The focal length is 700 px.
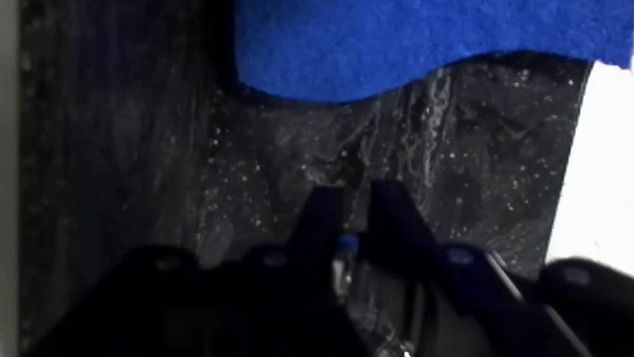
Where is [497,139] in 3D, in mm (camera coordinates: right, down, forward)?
(56, -13, 232)

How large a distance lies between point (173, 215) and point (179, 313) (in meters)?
0.12

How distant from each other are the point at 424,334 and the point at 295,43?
106mm

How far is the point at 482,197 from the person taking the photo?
0.24m

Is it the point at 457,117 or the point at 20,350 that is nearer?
the point at 20,350

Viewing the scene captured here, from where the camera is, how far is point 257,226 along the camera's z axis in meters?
0.25

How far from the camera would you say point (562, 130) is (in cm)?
22.9

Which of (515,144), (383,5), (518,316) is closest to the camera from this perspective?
(518,316)

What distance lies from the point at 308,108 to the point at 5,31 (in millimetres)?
120

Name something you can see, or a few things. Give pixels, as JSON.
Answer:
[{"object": "shiny lever", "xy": [343, 272]}]

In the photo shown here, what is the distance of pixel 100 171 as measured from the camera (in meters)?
0.17

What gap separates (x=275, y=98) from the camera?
23.9 centimetres

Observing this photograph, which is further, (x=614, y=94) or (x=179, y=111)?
(x=614, y=94)

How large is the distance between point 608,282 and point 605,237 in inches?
10.86

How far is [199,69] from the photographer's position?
22.3 cm

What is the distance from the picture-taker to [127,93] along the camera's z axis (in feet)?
0.57

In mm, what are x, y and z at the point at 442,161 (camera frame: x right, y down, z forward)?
(40, -6, 237)

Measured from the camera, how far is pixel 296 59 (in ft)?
0.69
